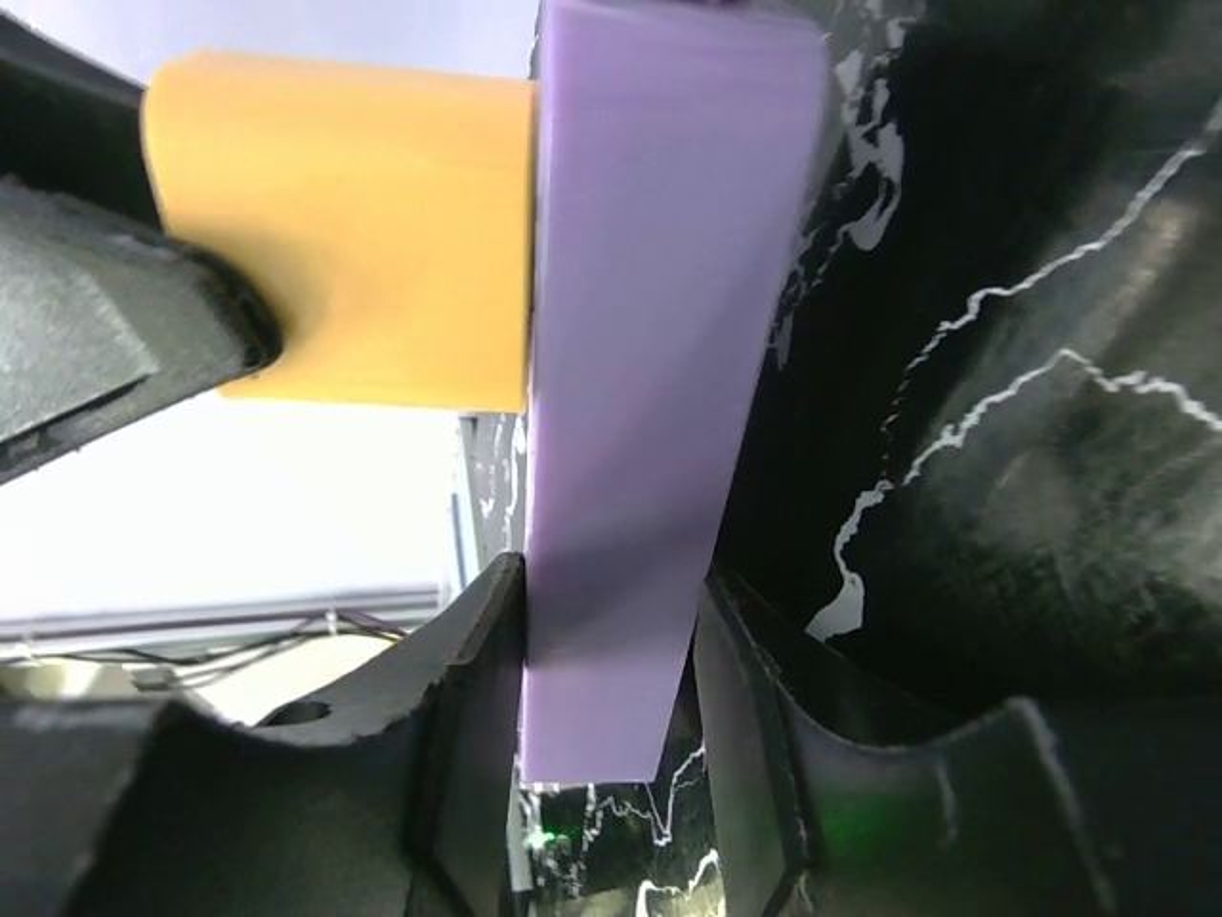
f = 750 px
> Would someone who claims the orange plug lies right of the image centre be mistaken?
yes
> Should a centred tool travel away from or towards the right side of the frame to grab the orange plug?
away from
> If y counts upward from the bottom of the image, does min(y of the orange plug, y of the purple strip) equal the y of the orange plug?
no
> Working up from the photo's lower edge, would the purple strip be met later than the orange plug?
no
